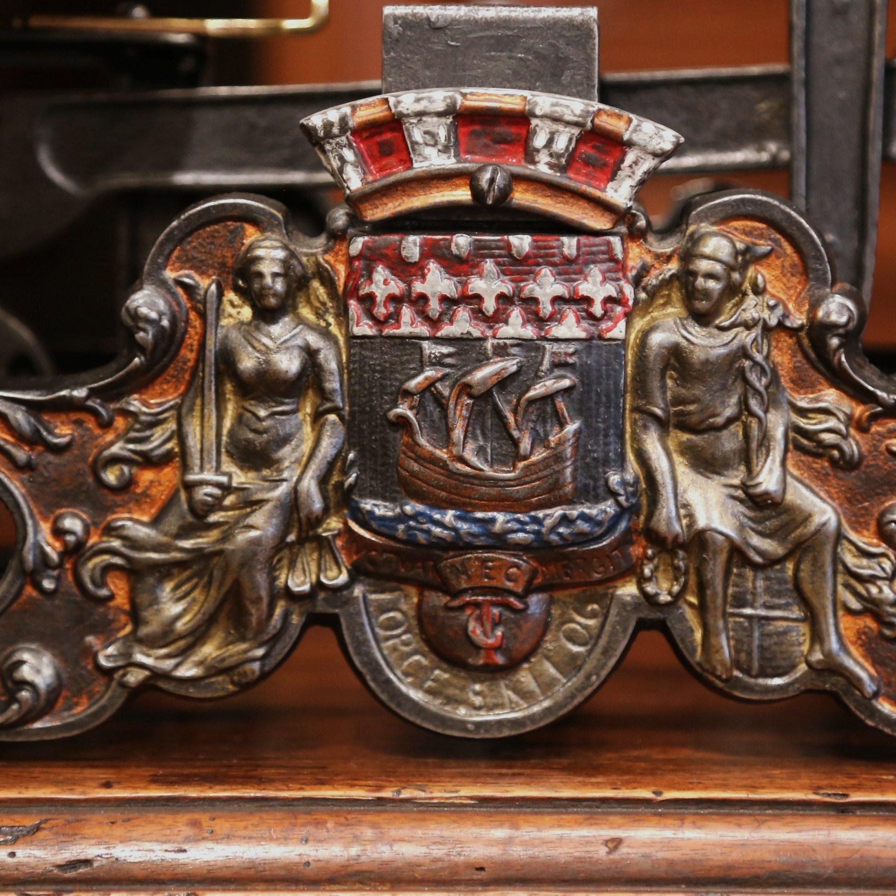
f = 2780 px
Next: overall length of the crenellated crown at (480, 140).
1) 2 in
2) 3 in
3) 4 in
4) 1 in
2
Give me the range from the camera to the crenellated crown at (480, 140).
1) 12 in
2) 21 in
2
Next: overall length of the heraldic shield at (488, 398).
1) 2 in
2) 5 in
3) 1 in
2
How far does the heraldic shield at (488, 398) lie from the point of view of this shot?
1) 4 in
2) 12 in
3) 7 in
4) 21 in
4
